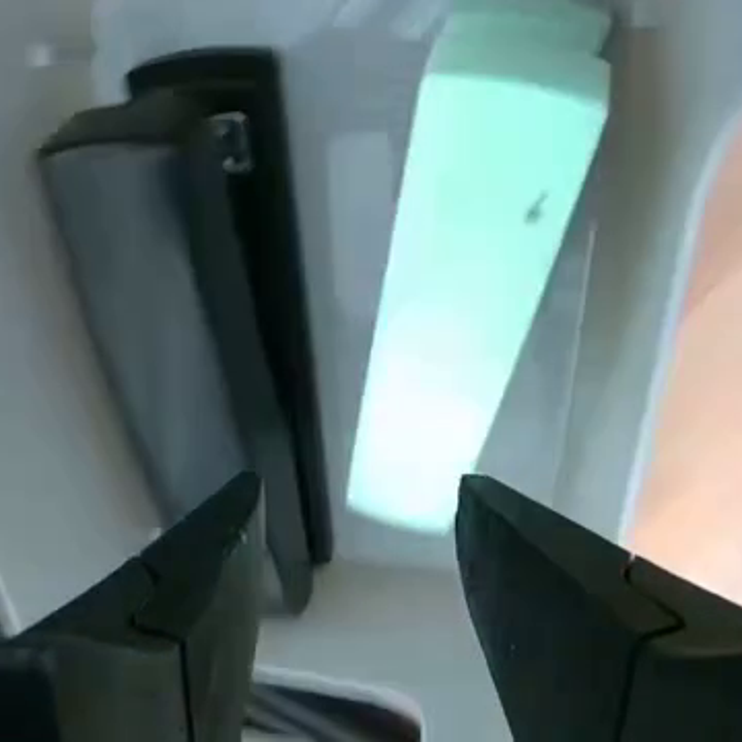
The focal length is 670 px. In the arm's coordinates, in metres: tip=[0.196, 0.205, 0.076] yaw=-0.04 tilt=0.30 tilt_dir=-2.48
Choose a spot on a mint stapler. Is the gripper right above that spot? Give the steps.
Mint stapler: pixel (475, 310)
Going straight down, the gripper lands at: (383, 382)
Error right in the image ~ 0.016 m
Error up in the image ~ 0.020 m
Image right, in the arm's axes = (cos(yaw), sin(yaw)) = (cos(-0.04), sin(-0.04)) = (0.999, -0.040)
Image up, in the arm's axes = (-sin(yaw), cos(yaw)) = (0.040, 0.999)
Move = error right * image right + error up * image up = 0.016 * (0.999, -0.040) + 0.020 * (0.040, 0.999) = (0.017, 0.019) m
New position = tip + move = (0.196, 0.205) + (0.017, 0.019) = (0.213, 0.224) m
Distance to move = sqrt(0.017**2 + 0.019**2) = 0.025 m
Lined up (within 0.02 m)? 0.025 >= 0.02, so no
